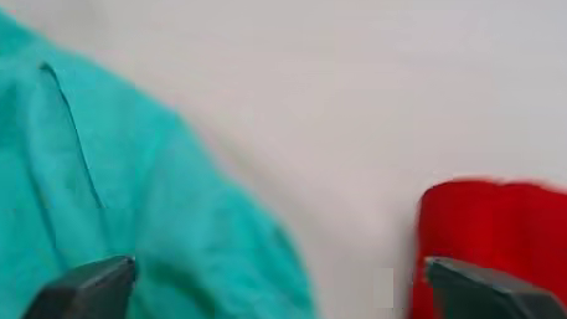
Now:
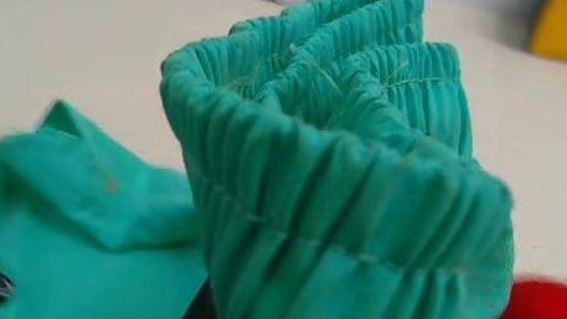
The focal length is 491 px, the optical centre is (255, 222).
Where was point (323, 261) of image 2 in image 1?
moved
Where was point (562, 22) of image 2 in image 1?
out of view
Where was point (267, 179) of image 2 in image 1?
moved
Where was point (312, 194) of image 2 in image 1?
moved
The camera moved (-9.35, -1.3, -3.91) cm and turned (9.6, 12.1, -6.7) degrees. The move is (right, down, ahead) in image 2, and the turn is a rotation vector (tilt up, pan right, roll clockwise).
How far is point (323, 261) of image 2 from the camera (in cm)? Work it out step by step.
Match in image 1: it moved, so can't triangulate
Estimated depth: about 5.4 cm
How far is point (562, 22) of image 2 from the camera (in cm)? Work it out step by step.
Match in image 1: out of view, so can't triangulate
Estimated depth: about 45.8 cm
